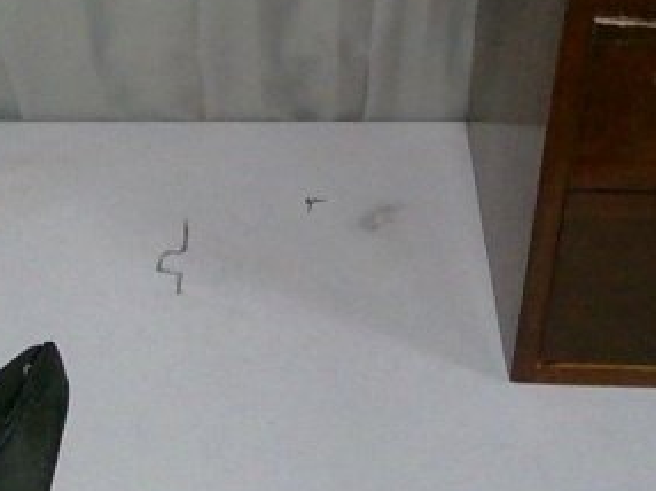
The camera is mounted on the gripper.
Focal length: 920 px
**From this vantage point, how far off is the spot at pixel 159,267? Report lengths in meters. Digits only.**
0.565

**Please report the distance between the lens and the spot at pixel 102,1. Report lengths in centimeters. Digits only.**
62.7

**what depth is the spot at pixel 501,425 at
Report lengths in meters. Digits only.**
0.459

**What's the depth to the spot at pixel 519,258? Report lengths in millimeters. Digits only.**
454

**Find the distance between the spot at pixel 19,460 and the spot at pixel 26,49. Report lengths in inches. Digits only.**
23.9

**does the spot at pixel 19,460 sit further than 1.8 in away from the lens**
Yes

